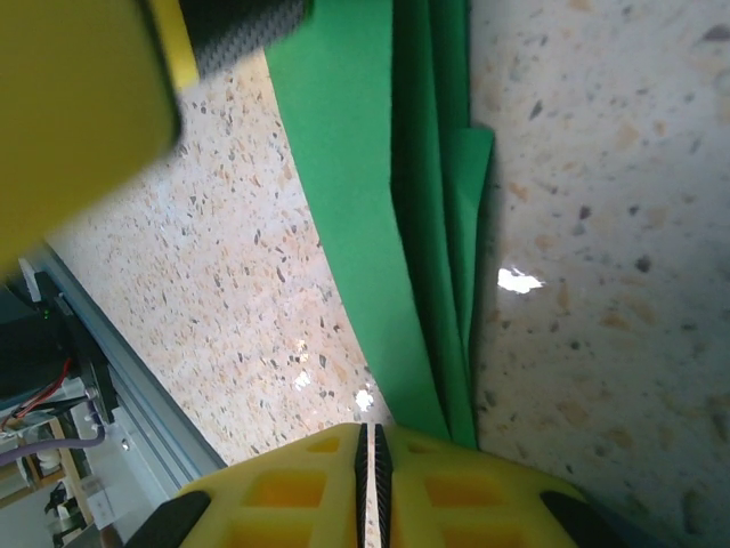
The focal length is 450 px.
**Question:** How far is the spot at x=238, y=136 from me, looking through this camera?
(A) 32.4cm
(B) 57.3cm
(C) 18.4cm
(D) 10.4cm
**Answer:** (D)

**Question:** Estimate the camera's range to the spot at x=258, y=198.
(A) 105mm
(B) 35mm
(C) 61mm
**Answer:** (A)

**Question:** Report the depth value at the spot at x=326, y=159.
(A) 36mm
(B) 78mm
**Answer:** (B)

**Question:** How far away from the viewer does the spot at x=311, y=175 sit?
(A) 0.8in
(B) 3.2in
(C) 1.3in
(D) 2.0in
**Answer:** (B)

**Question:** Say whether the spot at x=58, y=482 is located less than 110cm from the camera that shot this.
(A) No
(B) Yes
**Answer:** (A)

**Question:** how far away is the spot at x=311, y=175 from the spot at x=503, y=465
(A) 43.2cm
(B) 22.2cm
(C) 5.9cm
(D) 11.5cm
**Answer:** (C)

